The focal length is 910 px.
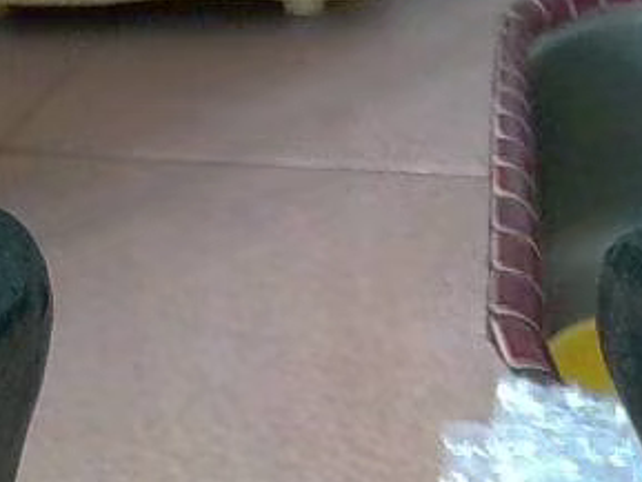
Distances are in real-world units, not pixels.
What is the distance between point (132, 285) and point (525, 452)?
0.136m

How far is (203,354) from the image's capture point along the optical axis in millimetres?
234

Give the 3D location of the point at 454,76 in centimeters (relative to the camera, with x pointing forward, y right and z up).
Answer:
(36.5, 5.3, 6.6)

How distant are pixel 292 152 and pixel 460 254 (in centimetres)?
8.1

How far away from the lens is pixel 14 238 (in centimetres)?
9.3

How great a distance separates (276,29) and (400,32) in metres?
0.056

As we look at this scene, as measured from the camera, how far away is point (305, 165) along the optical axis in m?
0.312

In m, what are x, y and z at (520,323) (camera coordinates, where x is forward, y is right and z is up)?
(0.242, 0.053, -0.022)

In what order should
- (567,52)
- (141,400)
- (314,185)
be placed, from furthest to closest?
(567,52), (314,185), (141,400)

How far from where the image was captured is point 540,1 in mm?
429

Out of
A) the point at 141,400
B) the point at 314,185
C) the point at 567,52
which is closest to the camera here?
the point at 141,400

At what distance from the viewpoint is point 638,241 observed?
0.329 ft

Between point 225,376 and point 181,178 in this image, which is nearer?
point 225,376

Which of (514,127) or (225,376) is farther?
(514,127)

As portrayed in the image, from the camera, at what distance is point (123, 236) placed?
11.02 inches

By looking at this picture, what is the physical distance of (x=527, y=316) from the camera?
246mm

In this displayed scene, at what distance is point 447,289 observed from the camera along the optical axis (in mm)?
254

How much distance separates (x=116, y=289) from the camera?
0.258 metres

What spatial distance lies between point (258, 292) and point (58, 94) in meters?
0.160

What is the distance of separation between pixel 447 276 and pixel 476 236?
0.022m

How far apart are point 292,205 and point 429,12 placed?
0.558 ft

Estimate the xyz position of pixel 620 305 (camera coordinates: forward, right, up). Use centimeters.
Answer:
(10.0, 3.3, -0.7)

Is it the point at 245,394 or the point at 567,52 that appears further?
the point at 567,52
